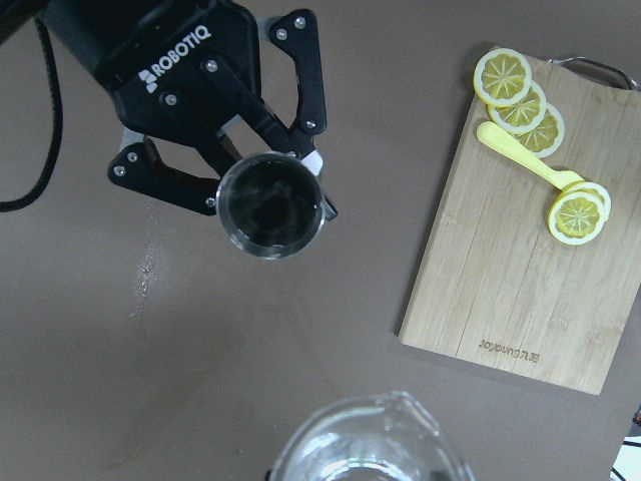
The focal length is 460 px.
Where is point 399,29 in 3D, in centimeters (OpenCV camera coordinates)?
(8.0, -21.7, 48.0)

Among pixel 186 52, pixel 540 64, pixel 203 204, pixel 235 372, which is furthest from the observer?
pixel 235 372

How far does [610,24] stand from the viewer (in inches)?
19.10

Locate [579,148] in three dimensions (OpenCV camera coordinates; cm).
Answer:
(26.9, -9.4, 48.3)

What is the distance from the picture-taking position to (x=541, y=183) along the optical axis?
48.7 centimetres

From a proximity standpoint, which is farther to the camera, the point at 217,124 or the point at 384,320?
the point at 384,320

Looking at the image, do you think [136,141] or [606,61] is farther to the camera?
[606,61]

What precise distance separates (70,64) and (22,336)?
297mm

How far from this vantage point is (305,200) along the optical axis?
0.722 ft

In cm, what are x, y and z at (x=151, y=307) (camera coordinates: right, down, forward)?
(-18.7, 7.5, 50.9)

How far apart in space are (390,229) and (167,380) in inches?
11.80

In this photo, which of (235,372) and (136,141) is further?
(235,372)

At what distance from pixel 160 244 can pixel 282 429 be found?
25.2 cm

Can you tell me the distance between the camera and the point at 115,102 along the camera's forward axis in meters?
0.238

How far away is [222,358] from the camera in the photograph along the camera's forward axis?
1.702 ft

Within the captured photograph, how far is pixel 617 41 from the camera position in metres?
0.487

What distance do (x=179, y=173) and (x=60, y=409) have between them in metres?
0.403

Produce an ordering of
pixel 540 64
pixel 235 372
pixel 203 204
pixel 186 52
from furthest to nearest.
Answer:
pixel 235 372
pixel 540 64
pixel 203 204
pixel 186 52

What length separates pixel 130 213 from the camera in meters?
0.495

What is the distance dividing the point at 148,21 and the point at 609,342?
0.544 metres

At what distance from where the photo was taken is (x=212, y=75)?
0.234 meters

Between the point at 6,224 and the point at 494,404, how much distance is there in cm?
57.6

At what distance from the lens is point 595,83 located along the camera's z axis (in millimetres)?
475
